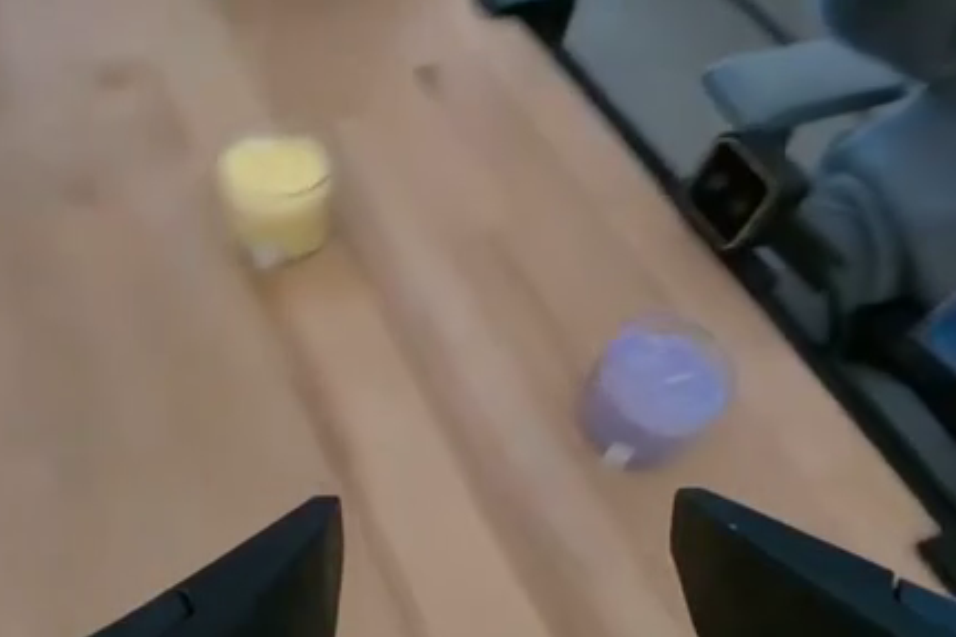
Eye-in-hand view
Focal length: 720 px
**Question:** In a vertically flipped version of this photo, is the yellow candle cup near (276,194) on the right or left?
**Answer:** Left.

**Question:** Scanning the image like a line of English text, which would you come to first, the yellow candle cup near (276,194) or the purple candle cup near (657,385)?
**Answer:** The yellow candle cup.

